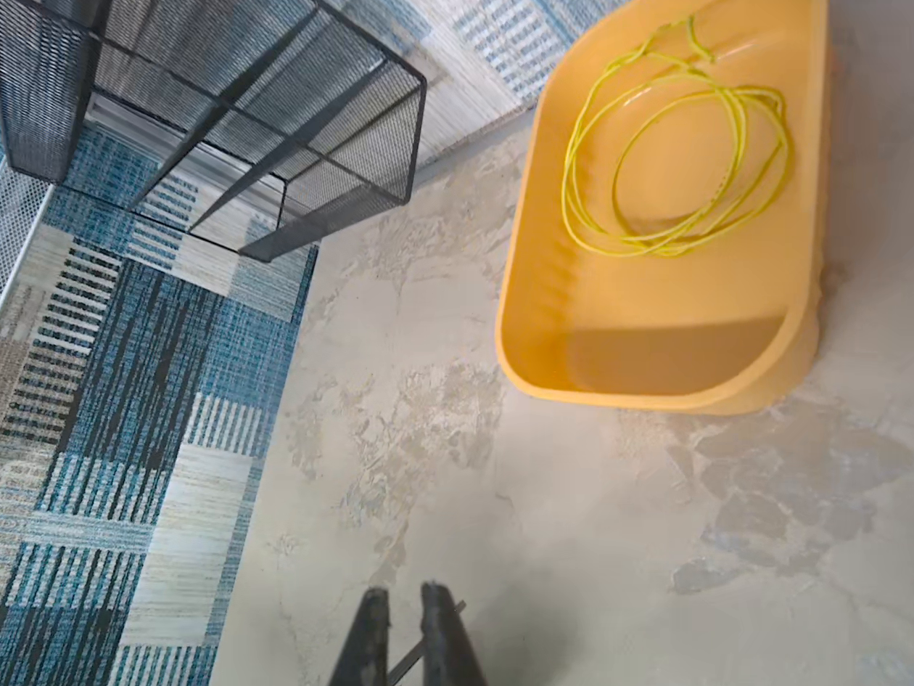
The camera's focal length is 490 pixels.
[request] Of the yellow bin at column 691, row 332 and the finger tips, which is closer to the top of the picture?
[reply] The yellow bin at column 691, row 332.
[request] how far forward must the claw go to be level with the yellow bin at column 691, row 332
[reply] 194 mm.
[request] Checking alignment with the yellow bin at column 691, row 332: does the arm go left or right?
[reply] Right.
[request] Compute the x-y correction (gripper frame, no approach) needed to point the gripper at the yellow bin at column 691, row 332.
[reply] Right 170 mm, down 37 mm.
